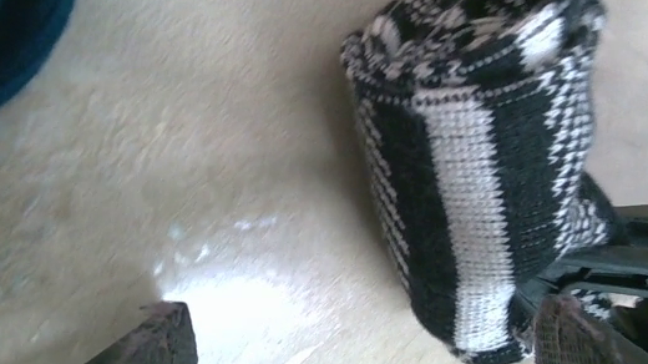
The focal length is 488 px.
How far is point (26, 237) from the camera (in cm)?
8.3
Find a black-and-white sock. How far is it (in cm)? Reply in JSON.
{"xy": [486, 146], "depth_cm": 8.9}
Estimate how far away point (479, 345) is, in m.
0.125
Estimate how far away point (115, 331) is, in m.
0.095
